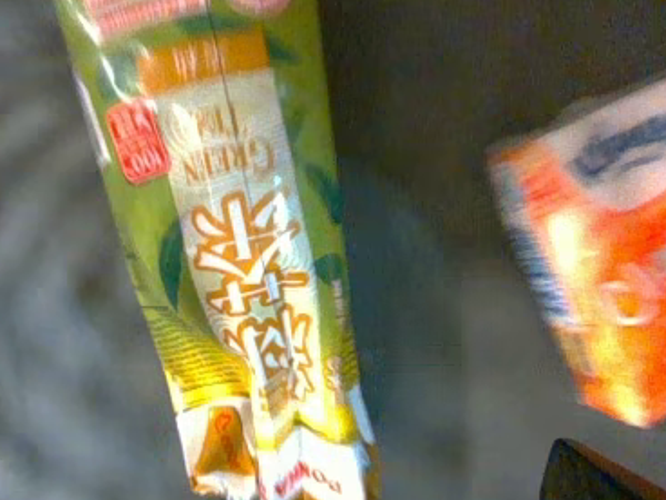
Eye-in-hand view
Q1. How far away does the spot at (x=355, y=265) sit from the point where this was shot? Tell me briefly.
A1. Roughly 6.6 inches from the viewpoint.

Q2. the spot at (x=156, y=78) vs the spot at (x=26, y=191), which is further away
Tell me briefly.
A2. The spot at (x=26, y=191) is further away.

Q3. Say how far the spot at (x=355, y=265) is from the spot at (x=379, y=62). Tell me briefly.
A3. Close to 2.2 inches.

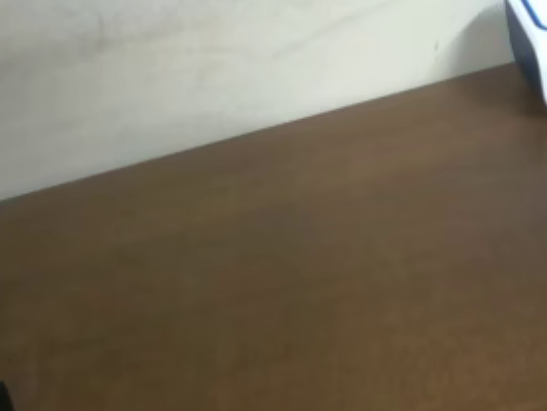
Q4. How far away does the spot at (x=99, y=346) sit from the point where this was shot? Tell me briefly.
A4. Roughly 16.8 inches from the viewpoint.

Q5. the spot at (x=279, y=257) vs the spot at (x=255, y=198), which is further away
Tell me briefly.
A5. The spot at (x=255, y=198) is further away.

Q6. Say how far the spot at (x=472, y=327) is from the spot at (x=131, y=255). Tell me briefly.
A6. Close to 11.0 inches.

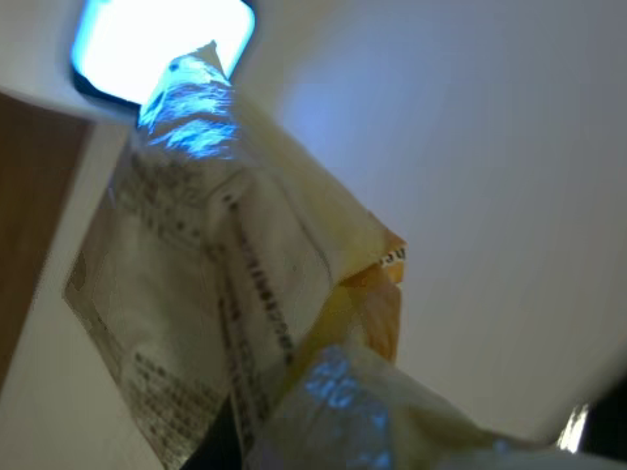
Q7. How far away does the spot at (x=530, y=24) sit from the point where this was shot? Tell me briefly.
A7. Roughly 9.3 inches from the viewpoint.

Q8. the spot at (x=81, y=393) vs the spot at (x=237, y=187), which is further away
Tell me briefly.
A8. The spot at (x=81, y=393) is further away.

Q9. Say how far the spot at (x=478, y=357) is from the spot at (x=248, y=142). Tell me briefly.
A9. Close to 9.3 inches.

